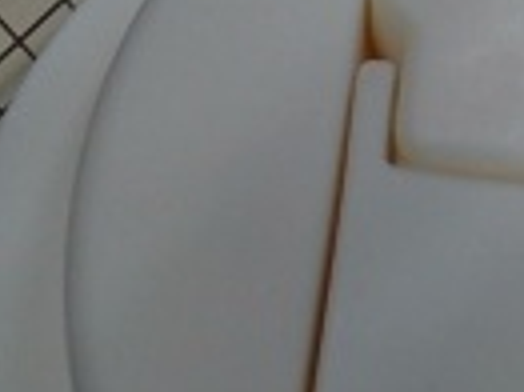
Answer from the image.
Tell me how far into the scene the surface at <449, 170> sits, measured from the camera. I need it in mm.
The surface at <449, 170> sits about 57 millimetres away.

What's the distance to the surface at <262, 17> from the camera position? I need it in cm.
7 centimetres or so.

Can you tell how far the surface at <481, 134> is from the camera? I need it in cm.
It's 6 centimetres away.

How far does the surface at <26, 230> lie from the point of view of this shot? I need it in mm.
Somewhere near 69 millimetres.

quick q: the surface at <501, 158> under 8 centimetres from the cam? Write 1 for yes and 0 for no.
1

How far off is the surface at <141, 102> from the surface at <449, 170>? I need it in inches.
About 1 inch.

